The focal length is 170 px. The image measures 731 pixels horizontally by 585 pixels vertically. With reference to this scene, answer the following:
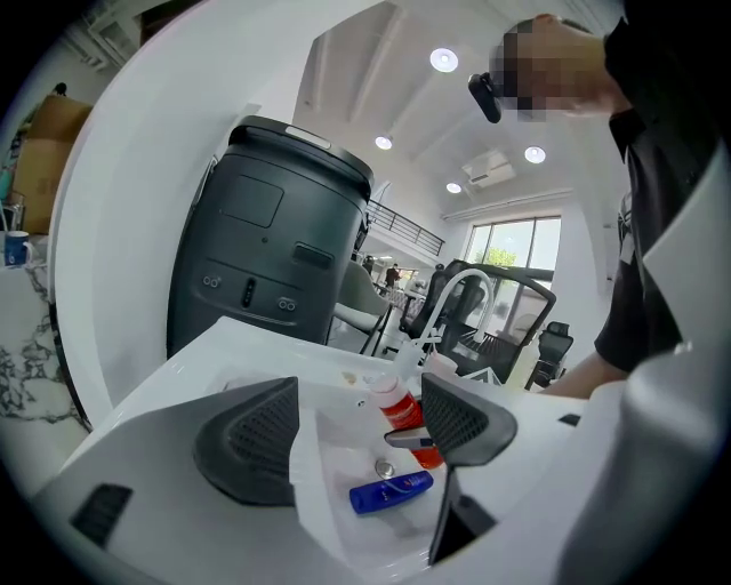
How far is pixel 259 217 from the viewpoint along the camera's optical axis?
1.343 feet

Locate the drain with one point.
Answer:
[385,466]

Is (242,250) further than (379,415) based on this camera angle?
Yes

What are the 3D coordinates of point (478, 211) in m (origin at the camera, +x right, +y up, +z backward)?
(3.853, 2.710, -4.740)

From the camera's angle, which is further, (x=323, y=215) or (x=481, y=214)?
(x=481, y=214)

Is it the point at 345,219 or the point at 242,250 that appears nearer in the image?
the point at 242,250

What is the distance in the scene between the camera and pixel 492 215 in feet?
14.510

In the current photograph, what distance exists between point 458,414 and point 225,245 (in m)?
0.559

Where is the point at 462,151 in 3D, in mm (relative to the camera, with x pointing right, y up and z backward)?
(2713, 3839, -3457)

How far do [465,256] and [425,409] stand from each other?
6.904 m

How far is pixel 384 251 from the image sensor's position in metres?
6.158

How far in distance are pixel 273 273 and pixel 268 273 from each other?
0.013m

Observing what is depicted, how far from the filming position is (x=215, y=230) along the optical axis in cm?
37.5

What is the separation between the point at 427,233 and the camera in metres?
6.161

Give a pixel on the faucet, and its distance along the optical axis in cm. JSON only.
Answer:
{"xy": [487, 305], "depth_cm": 42.9}

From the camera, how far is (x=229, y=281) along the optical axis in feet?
1.352

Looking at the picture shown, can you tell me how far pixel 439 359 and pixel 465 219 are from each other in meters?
6.974

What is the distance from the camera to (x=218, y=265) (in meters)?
0.395

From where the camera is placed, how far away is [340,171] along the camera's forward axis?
0.454 meters
